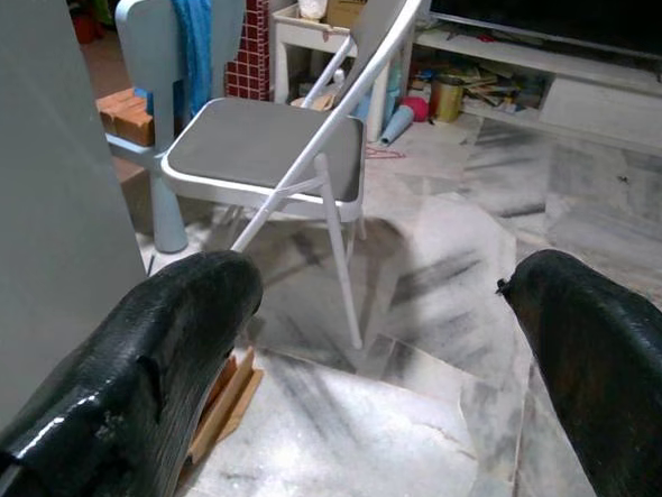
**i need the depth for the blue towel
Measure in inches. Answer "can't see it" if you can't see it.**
Around 36.4 in.

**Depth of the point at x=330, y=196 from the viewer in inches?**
Around 29.2 in.

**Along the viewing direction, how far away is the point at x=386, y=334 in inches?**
Around 40.4 in.

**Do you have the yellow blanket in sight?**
No.

